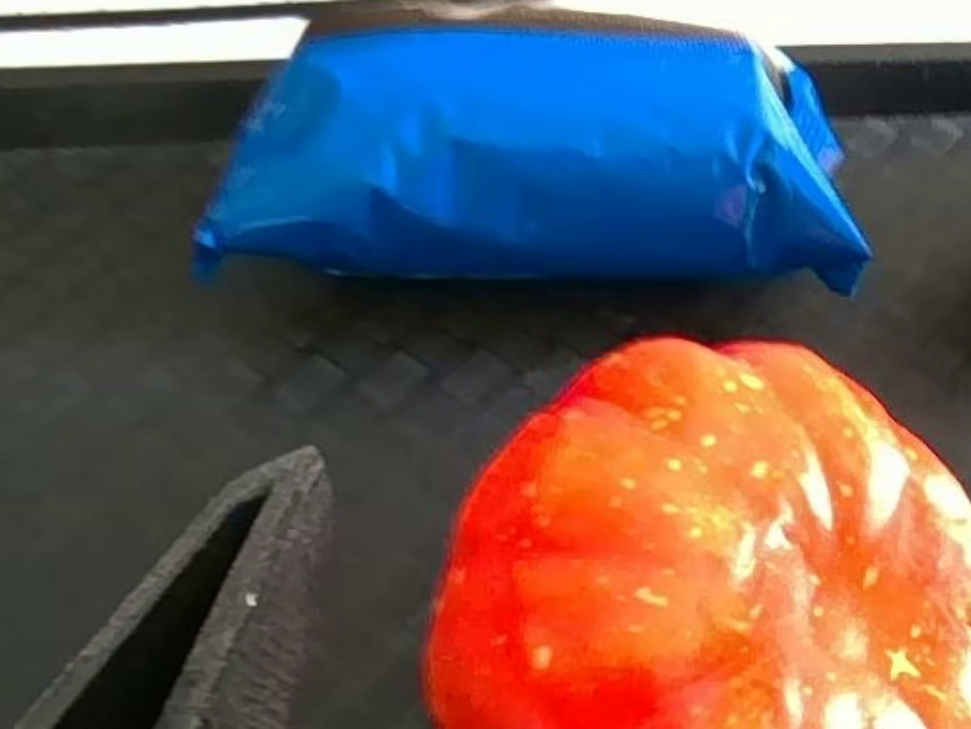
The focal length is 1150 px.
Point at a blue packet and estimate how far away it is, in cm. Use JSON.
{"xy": [521, 143], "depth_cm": 19.5}
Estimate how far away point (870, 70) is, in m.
0.247
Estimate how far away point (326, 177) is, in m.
0.195
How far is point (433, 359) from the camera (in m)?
0.216
